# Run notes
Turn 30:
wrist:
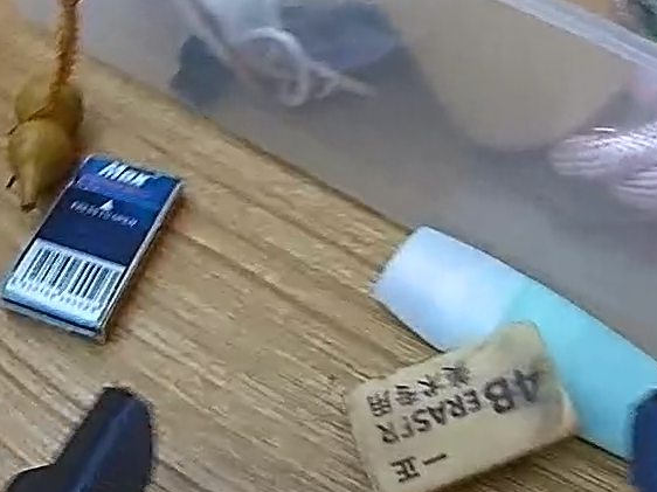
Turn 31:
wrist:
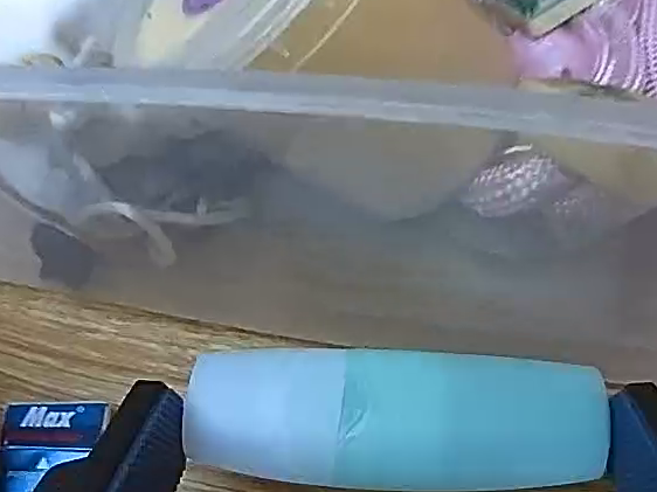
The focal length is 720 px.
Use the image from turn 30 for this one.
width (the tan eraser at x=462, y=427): 2.4 centimetres
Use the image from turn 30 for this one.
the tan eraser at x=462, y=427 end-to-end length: 4.0 centimetres
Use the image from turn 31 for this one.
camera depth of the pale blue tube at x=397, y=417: 11.1 centimetres
